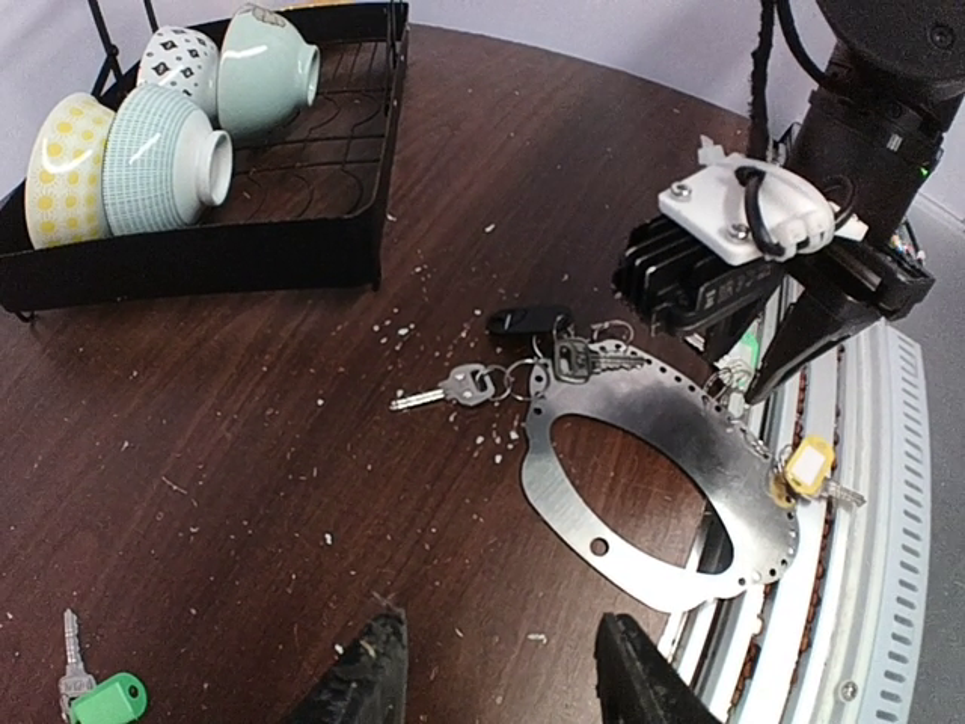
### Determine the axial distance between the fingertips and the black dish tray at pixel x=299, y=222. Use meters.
0.169 meters more.

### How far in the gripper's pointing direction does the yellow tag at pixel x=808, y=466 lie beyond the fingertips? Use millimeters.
Roughly 136 millimeters ahead of the tips.

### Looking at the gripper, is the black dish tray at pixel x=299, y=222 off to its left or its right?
Left!

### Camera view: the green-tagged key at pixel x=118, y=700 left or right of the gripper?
The answer is left.

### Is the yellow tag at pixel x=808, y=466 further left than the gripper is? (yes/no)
no

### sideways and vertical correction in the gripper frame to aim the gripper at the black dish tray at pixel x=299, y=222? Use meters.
It's 0.099 meters to the left and 0.060 meters up.

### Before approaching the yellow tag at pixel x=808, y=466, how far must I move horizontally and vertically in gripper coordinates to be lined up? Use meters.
To line the gripper up with the yellow tag at pixel x=808, y=466 in its own frame, it should move 0.167 meters to the right and 0.059 meters down.

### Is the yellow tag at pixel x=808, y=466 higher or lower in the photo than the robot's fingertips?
The yellow tag at pixel x=808, y=466 is higher in the photo.

